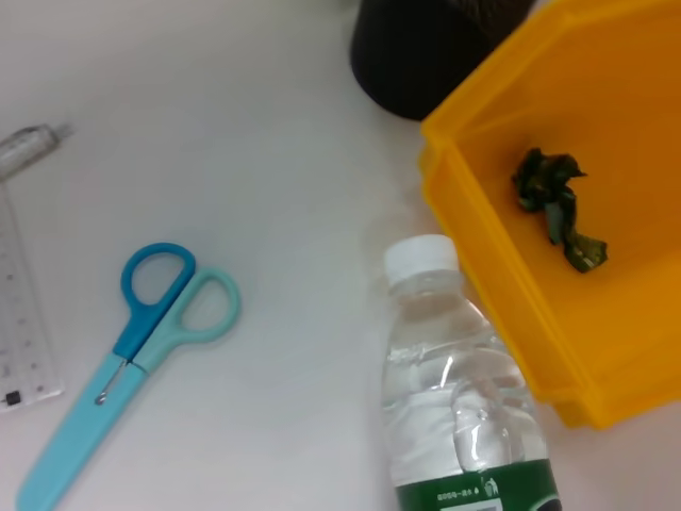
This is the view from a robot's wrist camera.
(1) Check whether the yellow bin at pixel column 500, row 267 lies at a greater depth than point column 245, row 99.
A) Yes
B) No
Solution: B) No
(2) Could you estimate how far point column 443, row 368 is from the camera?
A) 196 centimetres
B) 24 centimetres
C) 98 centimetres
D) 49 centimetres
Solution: B) 24 centimetres
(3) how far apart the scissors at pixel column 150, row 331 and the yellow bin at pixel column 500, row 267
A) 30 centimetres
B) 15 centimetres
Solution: B) 15 centimetres
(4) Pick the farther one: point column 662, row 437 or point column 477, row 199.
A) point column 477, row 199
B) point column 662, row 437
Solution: B) point column 662, row 437
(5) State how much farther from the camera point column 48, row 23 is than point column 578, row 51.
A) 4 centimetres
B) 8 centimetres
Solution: B) 8 centimetres
